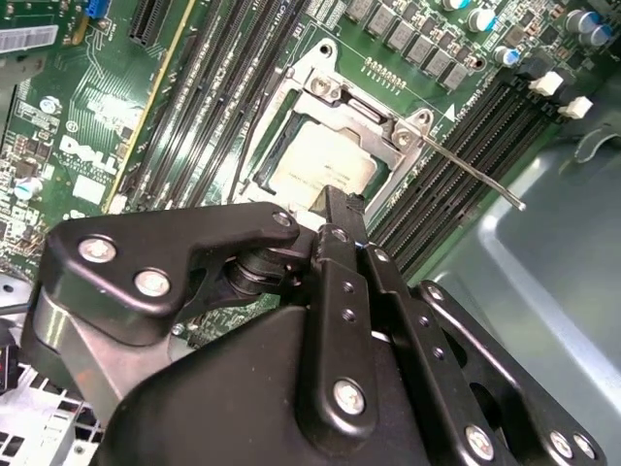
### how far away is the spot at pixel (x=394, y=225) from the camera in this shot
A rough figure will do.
0.21 meters

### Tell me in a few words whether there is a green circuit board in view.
Yes, there is.

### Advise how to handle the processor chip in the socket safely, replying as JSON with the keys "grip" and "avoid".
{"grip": "hold it lightly by its edges and lift straight up once the retention frame is open", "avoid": "touching the contacts underneath or pressing on the socket"}

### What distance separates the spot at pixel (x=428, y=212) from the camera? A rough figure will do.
0.21 meters

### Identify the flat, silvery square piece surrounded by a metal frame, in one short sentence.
It is a computer processor (CPU) seated in its socket.

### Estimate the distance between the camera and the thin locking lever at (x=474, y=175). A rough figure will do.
0.19 meters

